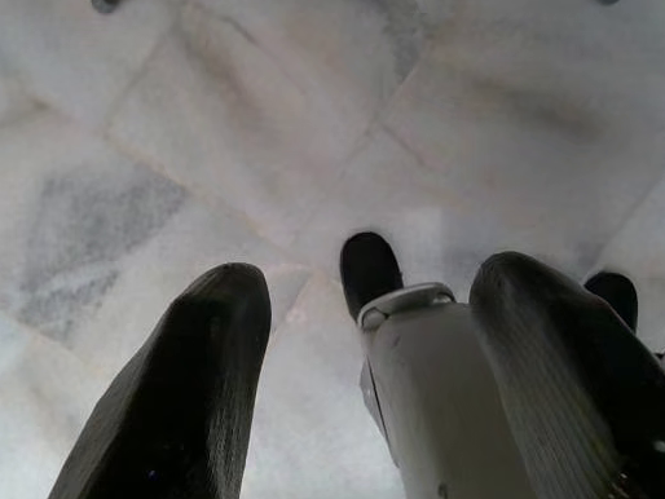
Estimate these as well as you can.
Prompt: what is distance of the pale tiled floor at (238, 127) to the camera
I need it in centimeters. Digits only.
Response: 65.5

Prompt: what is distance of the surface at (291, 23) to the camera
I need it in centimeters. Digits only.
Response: 65.1

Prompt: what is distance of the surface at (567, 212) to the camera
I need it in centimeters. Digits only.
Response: 64.8

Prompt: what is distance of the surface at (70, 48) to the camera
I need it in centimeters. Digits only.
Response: 65.5

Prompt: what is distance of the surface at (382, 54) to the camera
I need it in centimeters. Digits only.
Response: 64.9

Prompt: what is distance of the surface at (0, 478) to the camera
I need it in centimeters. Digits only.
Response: 66.2

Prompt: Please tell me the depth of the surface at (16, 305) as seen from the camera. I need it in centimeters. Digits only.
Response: 65.8

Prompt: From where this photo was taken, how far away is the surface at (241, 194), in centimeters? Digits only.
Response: 65.5

